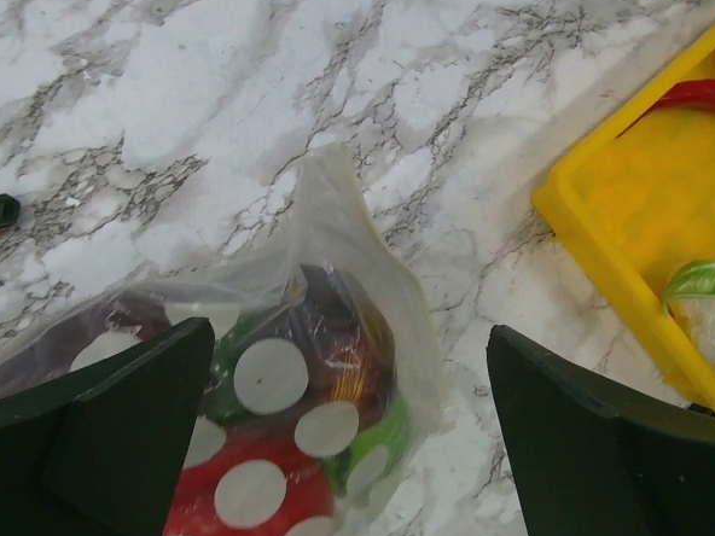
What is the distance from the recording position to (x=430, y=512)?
345mm

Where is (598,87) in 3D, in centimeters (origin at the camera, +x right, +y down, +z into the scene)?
(20.0, -15.0, 38.8)

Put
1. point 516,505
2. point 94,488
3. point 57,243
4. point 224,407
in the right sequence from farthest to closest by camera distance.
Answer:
1. point 516,505
2. point 57,243
3. point 224,407
4. point 94,488

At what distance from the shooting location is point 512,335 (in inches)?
5.16

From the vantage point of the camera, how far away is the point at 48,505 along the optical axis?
0.244 feet

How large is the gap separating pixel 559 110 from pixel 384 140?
0.491 ft

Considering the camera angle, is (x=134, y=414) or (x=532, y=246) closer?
(x=134, y=414)

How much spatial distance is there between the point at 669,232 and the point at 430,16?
0.868ft

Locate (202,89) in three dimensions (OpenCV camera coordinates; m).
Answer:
(-0.109, -0.125, 0.334)

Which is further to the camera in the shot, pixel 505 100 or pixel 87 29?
pixel 505 100

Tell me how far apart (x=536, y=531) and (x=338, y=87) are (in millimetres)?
319

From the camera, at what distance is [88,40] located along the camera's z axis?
12.73 inches

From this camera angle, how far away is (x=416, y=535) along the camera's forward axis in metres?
0.34

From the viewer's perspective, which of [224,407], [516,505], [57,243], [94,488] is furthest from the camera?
[516,505]

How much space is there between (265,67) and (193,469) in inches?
10.79

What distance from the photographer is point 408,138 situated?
1.173ft

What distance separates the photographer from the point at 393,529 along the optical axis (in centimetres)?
33.9

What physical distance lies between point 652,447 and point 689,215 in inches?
16.41

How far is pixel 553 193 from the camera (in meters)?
0.32

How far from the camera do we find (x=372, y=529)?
336 millimetres

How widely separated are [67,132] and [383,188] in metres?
0.22

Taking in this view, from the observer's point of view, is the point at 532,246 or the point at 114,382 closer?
the point at 114,382

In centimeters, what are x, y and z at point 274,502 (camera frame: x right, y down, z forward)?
(-3.5, 10.0, 19.9)
